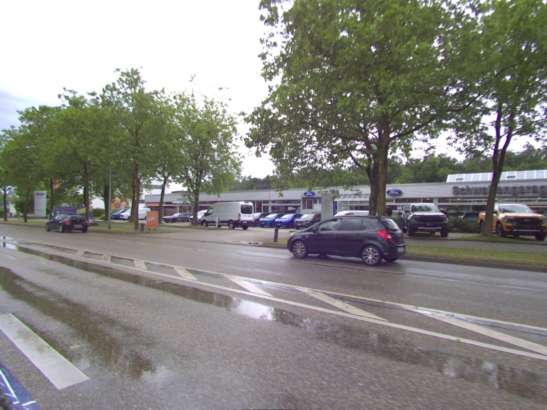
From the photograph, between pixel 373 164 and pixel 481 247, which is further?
pixel 373 164

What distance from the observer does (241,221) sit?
30.6 m

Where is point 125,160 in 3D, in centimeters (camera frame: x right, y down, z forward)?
(-984, -290, 2268)

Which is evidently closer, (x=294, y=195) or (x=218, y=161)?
(x=218, y=161)

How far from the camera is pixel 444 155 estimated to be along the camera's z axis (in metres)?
20.9

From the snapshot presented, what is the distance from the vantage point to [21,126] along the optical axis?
3663cm

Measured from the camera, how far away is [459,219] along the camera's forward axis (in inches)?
913

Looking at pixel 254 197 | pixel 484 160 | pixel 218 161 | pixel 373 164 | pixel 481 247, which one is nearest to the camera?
pixel 481 247

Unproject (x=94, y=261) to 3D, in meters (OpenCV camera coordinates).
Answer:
(-5.26, 1.62, 10.00)

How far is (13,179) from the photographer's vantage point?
39.0 m

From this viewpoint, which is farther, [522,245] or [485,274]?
[522,245]

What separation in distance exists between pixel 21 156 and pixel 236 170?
77.1 ft

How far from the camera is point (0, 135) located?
162 feet

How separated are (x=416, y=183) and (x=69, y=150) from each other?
1196 inches

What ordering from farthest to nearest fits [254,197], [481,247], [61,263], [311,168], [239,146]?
[254,197] → [239,146] → [311,168] → [481,247] → [61,263]

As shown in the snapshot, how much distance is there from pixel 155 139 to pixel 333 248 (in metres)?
20.0

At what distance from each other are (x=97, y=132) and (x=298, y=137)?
14.2 m

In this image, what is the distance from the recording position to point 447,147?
18340 millimetres

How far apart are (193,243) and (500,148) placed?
51.4ft

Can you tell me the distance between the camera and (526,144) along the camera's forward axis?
51.2 ft

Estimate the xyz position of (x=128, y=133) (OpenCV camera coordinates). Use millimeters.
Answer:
(-11545, -5538, 27047)

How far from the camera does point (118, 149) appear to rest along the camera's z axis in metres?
22.6

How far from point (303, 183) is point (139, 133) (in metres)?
14.1
